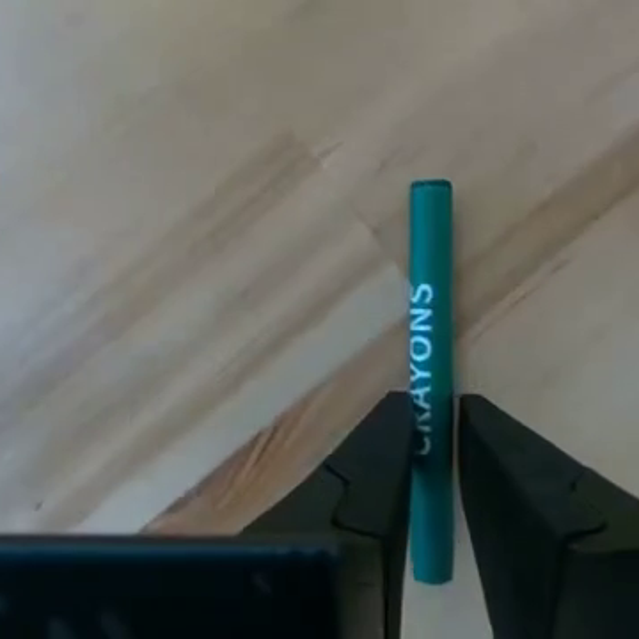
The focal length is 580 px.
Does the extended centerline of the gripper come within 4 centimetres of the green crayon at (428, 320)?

yep

